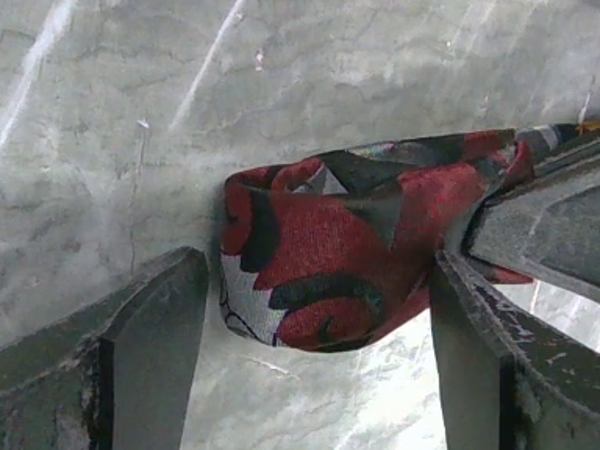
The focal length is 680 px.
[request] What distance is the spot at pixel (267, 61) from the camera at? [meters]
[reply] 0.151
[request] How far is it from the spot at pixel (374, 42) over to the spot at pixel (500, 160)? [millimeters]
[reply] 43
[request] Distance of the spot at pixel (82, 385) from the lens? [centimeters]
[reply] 8.3
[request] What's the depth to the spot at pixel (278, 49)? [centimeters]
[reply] 15.1
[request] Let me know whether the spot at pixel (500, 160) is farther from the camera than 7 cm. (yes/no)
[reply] yes
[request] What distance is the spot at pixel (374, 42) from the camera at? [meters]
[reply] 0.164
